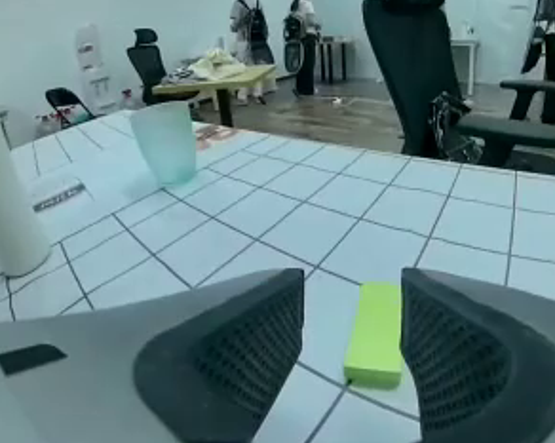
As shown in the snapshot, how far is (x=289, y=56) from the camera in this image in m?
3.416

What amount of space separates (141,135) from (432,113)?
721mm

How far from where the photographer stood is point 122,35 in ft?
9.642

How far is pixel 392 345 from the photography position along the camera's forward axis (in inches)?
6.01

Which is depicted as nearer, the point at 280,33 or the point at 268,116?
the point at 268,116

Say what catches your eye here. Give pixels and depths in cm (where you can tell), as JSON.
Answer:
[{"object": "white cylinder", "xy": [0, 181]}, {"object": "pale teal cup", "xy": [164, 147], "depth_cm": 35.9}, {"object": "lime-green block", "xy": [373, 337], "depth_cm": 16.1}]

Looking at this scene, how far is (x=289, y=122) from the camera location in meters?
3.014

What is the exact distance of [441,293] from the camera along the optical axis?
0.260ft

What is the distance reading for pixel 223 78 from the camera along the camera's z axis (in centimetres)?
149.0

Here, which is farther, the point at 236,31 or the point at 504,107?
the point at 236,31

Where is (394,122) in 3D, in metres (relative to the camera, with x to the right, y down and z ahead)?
(1.144, -0.948, 2.564)

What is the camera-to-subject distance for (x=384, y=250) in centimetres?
23.0

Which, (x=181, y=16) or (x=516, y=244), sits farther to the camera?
(x=181, y=16)

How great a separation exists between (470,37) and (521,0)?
98.6 centimetres

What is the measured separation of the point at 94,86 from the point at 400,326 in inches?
149.14

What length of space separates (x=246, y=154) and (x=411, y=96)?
0.510 metres

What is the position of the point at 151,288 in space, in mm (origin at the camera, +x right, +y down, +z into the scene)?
(-103, 57, 247)

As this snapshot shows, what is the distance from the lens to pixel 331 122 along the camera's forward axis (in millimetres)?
2826
